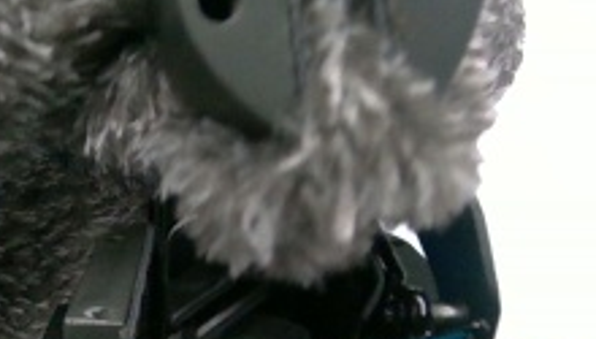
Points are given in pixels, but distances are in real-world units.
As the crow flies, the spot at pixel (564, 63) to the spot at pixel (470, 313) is 36 cm.
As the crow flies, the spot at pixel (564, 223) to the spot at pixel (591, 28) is 20 cm.
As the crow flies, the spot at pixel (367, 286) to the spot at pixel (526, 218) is 23 cm.
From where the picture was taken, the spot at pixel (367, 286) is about 8 cm away.
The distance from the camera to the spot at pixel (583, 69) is 39 cm.
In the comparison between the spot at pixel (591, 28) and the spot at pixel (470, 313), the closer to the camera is the spot at pixel (470, 313).
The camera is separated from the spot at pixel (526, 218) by 29 cm.
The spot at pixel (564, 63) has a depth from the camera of 40 cm.
